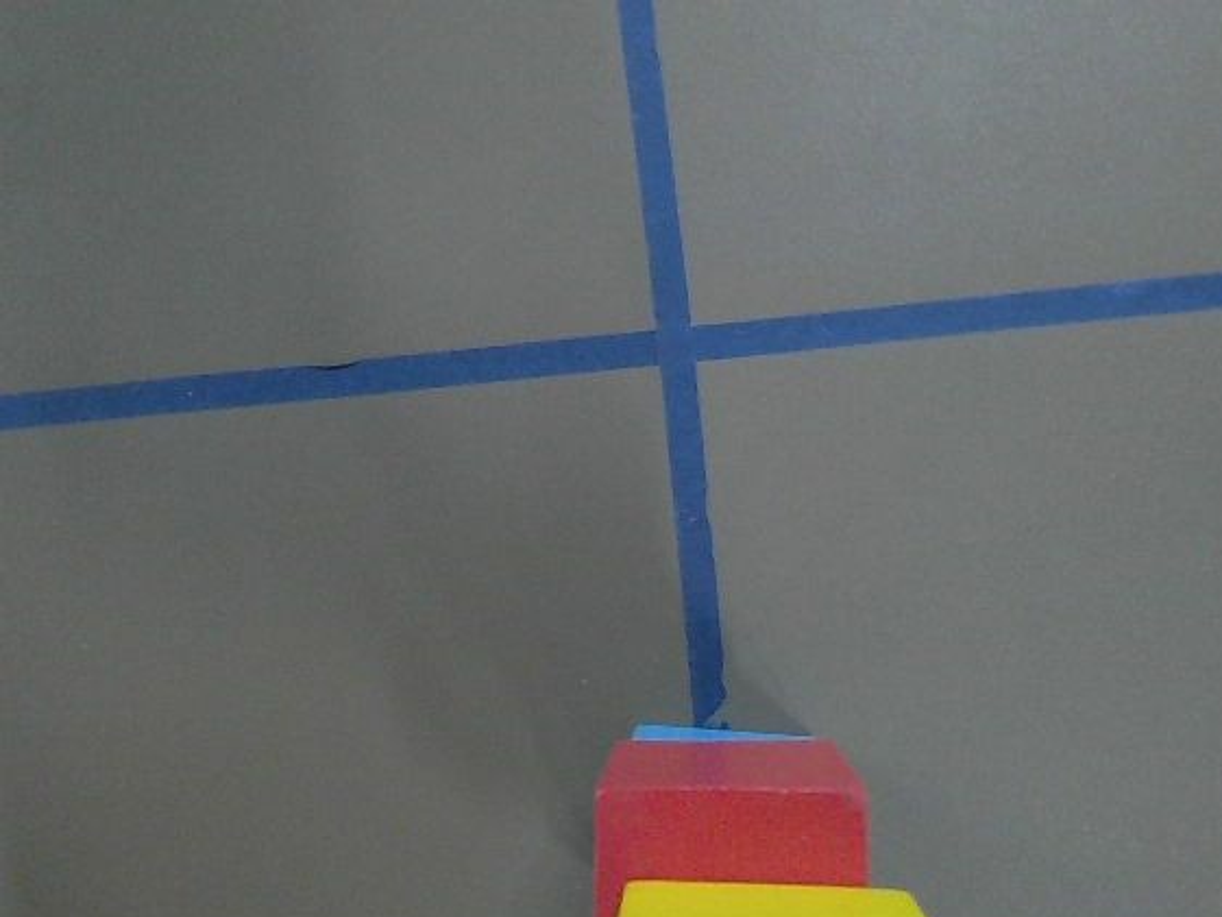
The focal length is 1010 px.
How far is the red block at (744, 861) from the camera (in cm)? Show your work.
Physical size: about 4.9 cm
Edges: (597, 861), (868, 861)
Size in pixels = 868 - 597 = 271 px
Distance = focal length * physical size / size in pixels = 1010 * 4.9 / 271 = 18.3 cm
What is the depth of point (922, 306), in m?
0.280
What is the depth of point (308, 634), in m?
0.281
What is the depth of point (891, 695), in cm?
27.9
